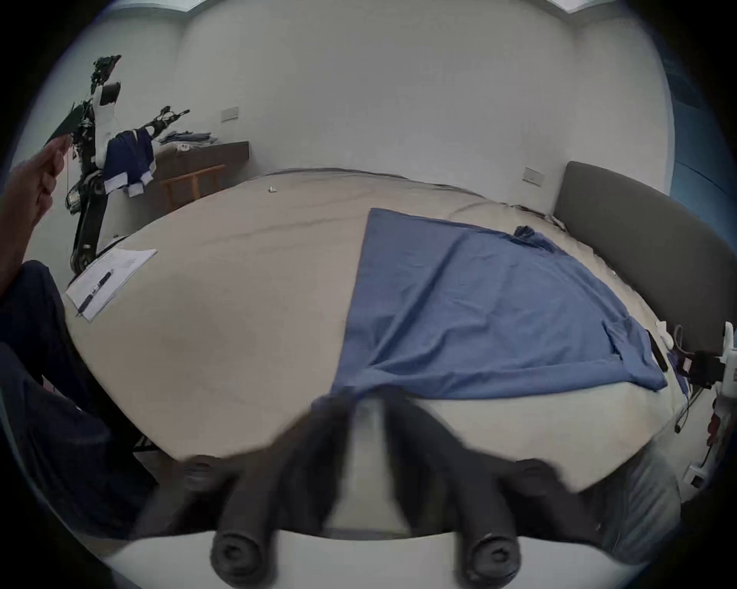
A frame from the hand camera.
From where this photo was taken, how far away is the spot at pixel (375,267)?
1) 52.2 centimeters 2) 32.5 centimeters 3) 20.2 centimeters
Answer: 2
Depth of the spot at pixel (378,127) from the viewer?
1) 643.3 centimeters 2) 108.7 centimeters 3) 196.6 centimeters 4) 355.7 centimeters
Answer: 2
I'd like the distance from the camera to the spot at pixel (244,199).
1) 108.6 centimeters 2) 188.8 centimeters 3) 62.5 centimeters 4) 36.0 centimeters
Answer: 3
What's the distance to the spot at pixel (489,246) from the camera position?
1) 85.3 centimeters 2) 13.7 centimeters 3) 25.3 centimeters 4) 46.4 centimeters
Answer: 4
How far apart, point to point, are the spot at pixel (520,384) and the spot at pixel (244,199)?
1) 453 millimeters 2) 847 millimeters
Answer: 2
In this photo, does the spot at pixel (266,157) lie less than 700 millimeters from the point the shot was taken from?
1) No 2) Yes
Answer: 1
